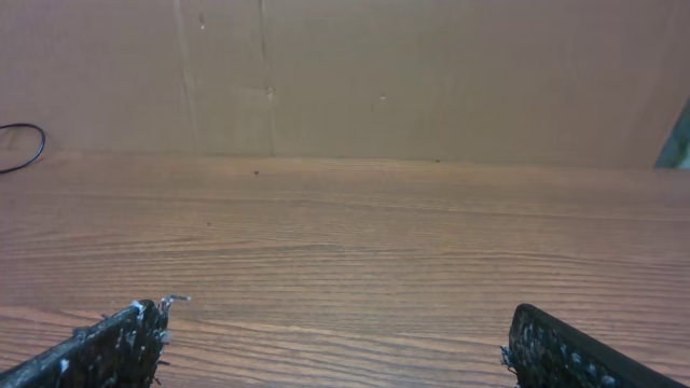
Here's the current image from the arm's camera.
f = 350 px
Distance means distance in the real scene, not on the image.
1. Please estimate how far pixel (459, 53) lies from pixel (65, 123).
72.4cm
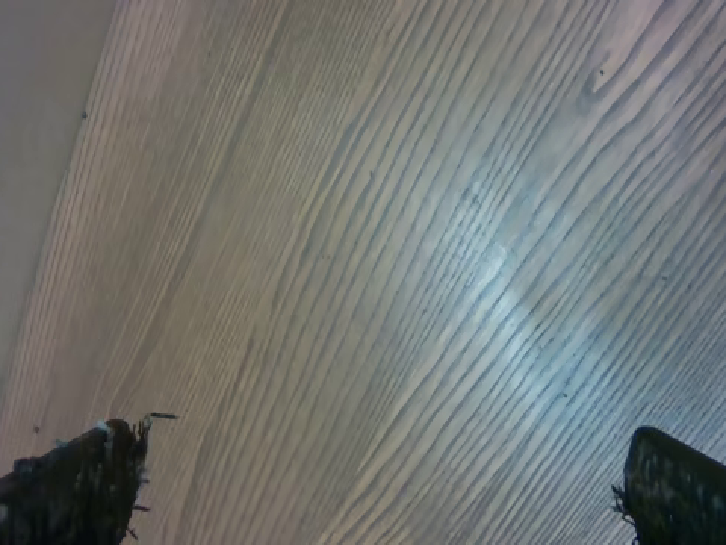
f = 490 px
2. Please estimate how far pixel (136, 362) lies from pixel (452, 127).
33.0cm
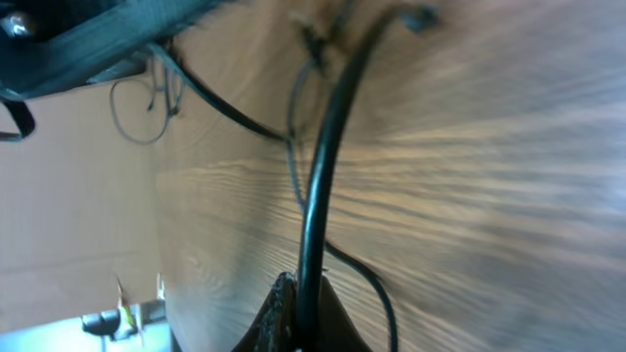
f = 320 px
3. Please estimate how far pixel (398, 18) lies from pixel (375, 254).
13.1cm
